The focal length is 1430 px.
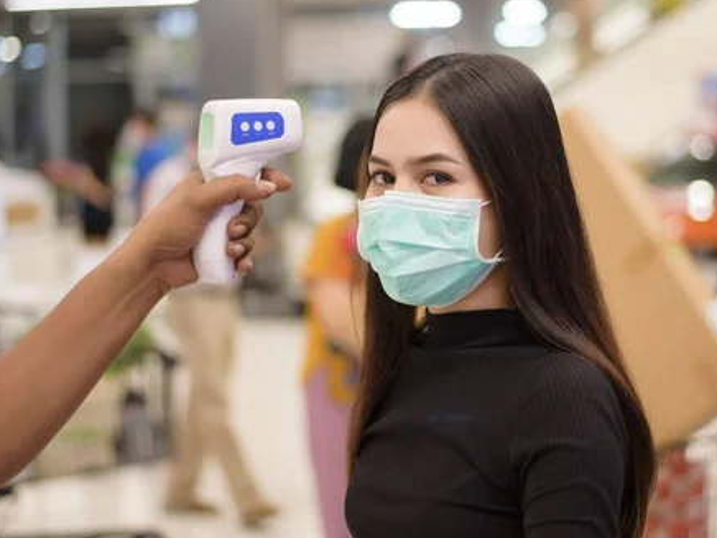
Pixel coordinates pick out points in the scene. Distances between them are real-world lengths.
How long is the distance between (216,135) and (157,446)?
5.78 meters

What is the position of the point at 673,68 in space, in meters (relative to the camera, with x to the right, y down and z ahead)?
(3.64, -2.32, 16.57)

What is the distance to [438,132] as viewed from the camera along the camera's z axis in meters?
1.86

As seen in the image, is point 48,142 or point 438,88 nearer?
point 438,88

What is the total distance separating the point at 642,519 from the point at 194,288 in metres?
4.38

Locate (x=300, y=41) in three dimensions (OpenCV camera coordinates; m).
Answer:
(-1.18, -4.57, 28.85)

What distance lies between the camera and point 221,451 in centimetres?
615

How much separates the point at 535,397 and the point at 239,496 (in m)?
4.48

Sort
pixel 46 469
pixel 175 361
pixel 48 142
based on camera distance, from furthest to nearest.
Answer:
pixel 48 142, pixel 175 361, pixel 46 469

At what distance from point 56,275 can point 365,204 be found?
15.1 meters

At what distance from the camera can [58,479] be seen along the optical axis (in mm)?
6911

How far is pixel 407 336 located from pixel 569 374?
16.4 inches

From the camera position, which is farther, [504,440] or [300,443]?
[300,443]

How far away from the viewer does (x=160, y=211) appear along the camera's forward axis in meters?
1.85

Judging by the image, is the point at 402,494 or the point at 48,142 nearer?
the point at 402,494

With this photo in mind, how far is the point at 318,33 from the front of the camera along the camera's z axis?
1129 inches

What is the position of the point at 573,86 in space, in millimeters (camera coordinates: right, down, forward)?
(2437, -2072, 16271)

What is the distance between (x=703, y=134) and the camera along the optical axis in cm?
1295

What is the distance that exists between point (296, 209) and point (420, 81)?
52.4 ft

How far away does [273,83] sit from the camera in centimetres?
1203

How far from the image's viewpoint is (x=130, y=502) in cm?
651

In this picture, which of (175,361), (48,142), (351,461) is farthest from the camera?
(48,142)

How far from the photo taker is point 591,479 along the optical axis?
166cm
